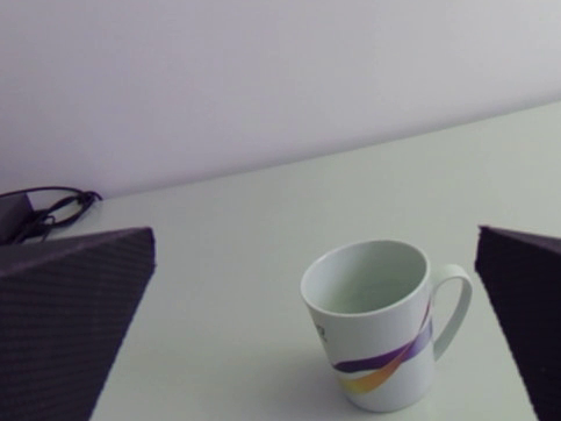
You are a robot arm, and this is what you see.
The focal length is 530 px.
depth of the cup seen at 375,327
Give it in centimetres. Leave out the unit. 29.8
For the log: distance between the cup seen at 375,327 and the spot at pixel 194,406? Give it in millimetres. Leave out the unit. 181
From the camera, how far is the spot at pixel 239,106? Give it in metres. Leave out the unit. 0.771
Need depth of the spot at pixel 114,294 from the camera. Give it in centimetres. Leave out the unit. 9.2
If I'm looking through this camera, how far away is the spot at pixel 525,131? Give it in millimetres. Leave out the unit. 657
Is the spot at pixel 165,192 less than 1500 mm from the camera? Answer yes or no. yes
